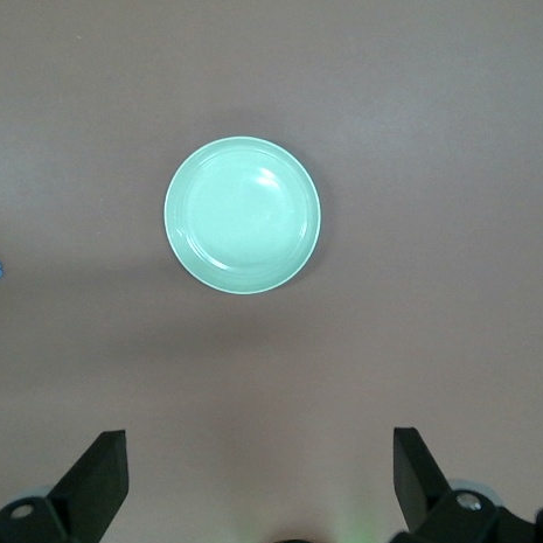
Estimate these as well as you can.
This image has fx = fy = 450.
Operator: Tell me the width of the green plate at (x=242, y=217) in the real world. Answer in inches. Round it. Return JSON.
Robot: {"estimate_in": 8}
